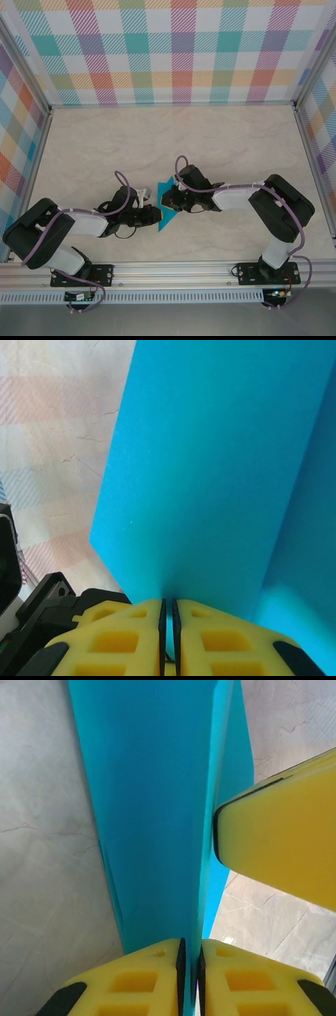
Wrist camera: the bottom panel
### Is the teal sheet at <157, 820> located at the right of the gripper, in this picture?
no

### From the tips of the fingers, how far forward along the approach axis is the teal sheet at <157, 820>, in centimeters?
1.9cm

